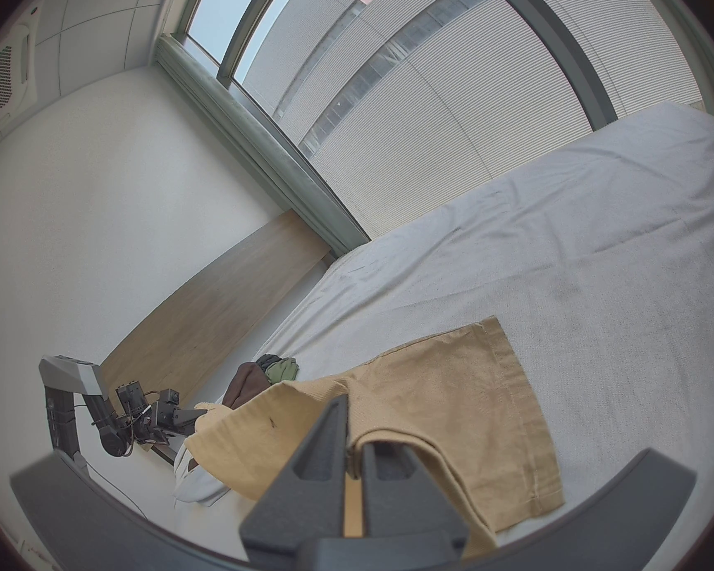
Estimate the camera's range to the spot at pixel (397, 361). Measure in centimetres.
31.8 centimetres.
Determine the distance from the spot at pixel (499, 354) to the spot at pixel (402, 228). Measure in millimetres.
877 millimetres.
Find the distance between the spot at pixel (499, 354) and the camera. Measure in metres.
0.218 metres.
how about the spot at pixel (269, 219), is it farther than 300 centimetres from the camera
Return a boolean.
False
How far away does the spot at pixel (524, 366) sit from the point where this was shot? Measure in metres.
0.189 metres.
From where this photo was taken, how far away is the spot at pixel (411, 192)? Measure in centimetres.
107.7 centimetres.
